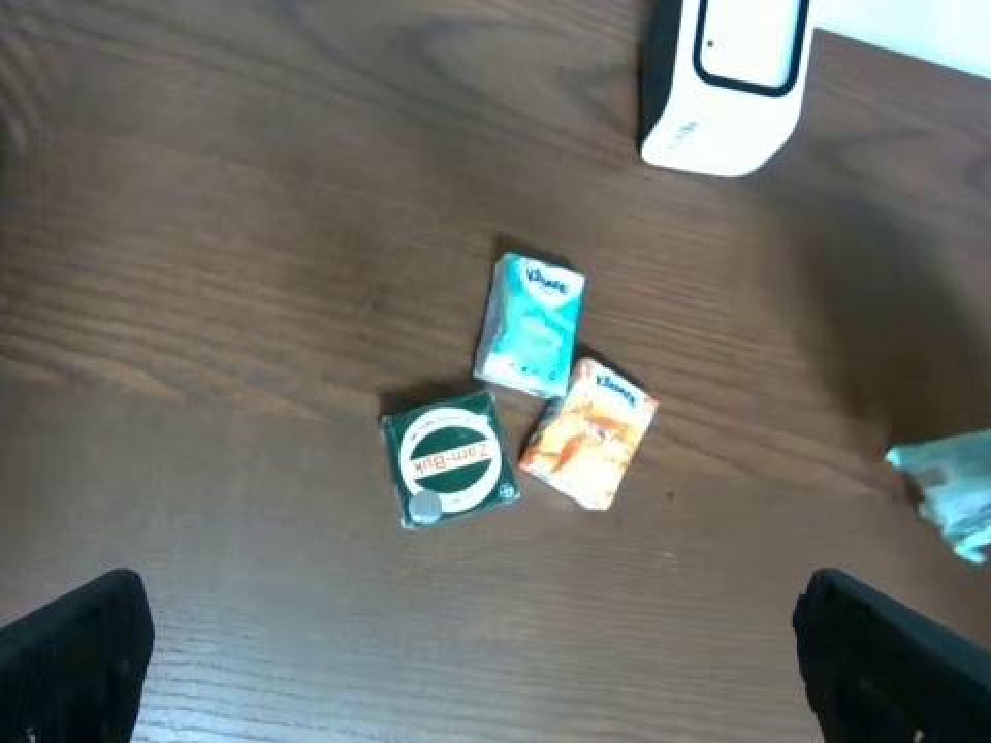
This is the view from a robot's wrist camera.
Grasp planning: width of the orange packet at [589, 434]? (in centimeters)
5.3 cm

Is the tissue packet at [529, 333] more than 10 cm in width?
nope

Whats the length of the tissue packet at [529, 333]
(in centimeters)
7.6 cm

